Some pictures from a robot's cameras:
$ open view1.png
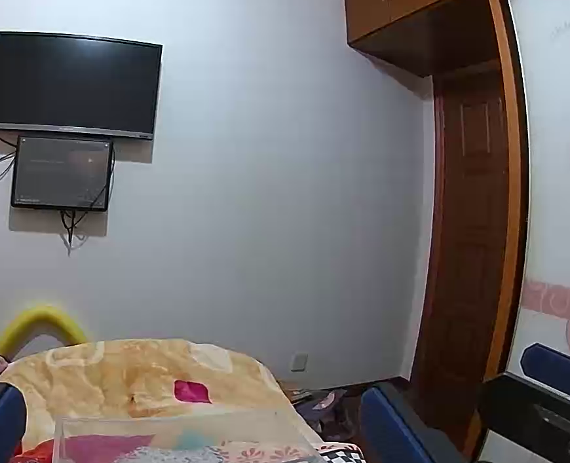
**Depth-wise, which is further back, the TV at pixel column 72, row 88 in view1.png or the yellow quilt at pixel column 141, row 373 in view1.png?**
TV

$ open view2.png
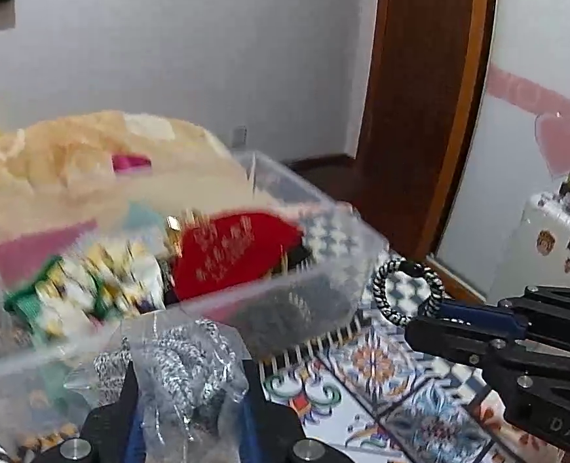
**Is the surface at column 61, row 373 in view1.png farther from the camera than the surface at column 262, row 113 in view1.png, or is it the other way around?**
surface at column 262, row 113 in view1.png

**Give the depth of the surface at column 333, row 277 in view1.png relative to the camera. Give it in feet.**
7.1

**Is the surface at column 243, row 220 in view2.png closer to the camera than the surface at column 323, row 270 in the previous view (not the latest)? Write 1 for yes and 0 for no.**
1

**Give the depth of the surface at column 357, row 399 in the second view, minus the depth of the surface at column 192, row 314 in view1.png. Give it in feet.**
-5.0

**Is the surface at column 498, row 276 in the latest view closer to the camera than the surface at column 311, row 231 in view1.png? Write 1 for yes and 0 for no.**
1

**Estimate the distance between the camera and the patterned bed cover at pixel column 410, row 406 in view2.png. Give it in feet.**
0.8

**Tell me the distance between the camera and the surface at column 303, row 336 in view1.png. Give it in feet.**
6.8

